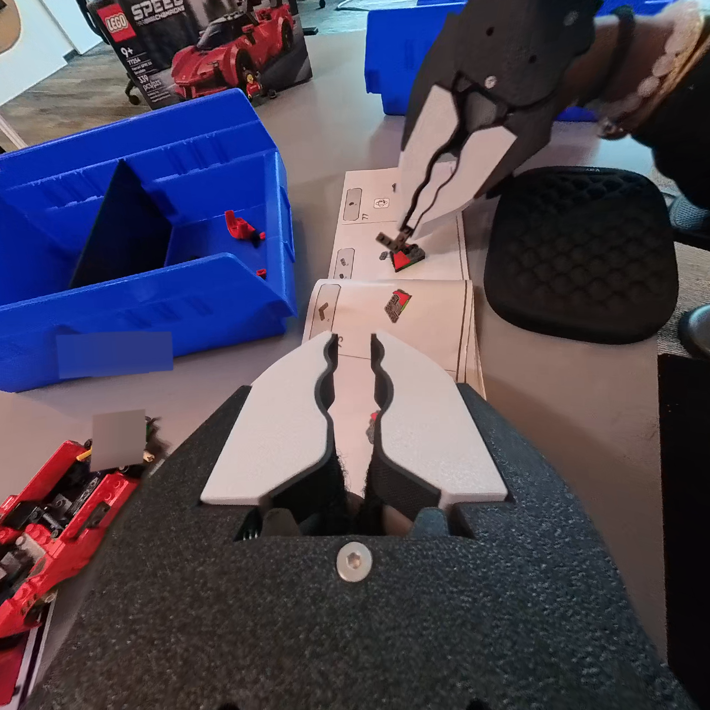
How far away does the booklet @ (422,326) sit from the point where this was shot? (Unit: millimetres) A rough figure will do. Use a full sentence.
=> Relative to the camera, the booklet @ (422,326) sits at a depth of 227 millimetres.
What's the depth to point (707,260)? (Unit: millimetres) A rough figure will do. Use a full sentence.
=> Point (707,260) lies at roughly 1015 millimetres from the camera.
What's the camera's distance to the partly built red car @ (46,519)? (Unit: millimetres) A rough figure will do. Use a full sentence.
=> From the lens, the partly built red car @ (46,519) is about 196 millimetres away.
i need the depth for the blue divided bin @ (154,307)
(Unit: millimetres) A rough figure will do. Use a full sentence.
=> Measured from the camera, the blue divided bin @ (154,307) is 195 millimetres away.
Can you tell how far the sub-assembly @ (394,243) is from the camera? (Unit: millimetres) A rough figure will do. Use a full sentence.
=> The sub-assembly @ (394,243) is at a depth of 255 millimetres.
